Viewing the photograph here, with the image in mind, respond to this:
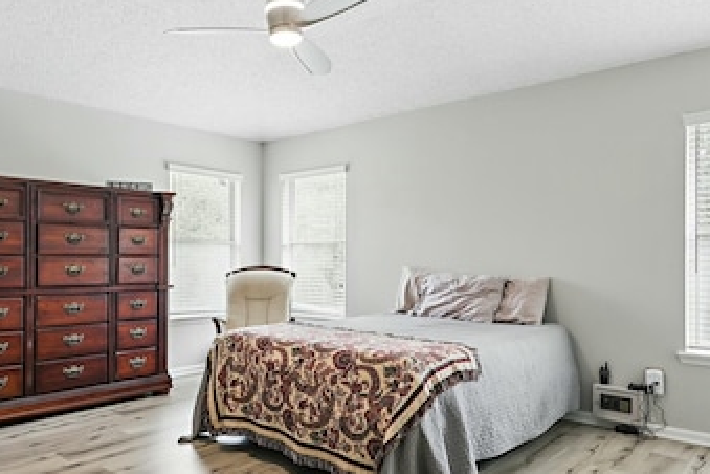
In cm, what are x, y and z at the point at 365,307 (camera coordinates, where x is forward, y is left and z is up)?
(545, -8, -68)

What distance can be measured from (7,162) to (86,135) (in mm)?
706

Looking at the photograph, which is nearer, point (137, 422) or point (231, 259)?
point (137, 422)

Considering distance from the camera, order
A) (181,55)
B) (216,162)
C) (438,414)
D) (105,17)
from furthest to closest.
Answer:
(216,162) > (181,55) > (105,17) > (438,414)

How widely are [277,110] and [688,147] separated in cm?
310

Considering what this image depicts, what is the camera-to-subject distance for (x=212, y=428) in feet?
11.1

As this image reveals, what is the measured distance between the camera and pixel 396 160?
17.4 ft

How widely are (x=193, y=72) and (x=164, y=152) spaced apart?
1539 millimetres

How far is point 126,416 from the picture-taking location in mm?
3968

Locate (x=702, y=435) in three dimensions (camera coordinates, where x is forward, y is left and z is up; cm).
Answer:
(366, -212, -123)

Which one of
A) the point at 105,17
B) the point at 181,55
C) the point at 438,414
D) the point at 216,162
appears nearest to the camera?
the point at 438,414

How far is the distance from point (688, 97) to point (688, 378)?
177 centimetres

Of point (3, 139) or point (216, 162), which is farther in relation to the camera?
point (216, 162)

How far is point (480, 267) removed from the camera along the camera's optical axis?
4693mm

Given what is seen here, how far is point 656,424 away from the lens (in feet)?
12.5

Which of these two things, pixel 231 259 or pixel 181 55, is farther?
pixel 231 259

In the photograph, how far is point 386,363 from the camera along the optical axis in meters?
2.73

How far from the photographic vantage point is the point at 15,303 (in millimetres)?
3793

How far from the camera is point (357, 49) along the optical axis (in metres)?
3.78

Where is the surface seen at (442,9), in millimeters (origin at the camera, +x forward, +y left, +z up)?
(3245, -459, 1220)

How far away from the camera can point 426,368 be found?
106 inches

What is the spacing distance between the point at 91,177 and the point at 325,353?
9.93 feet

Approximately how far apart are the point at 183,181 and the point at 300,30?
3.38 metres
